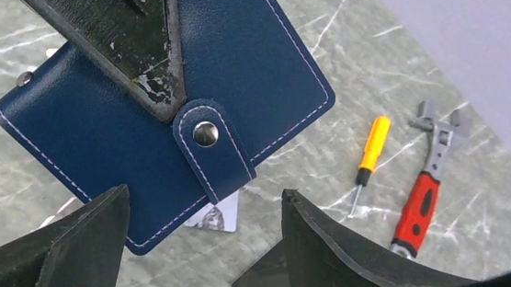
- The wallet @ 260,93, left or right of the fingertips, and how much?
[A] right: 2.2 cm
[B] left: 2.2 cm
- [A]
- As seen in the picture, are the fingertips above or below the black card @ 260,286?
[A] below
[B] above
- [B]
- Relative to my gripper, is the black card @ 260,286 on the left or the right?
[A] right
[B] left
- [A]
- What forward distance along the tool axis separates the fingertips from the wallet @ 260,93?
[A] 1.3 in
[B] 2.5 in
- [A]
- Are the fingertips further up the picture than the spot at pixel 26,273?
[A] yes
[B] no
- [A]
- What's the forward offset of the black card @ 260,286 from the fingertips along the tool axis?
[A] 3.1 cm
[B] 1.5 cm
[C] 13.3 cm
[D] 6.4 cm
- [D]
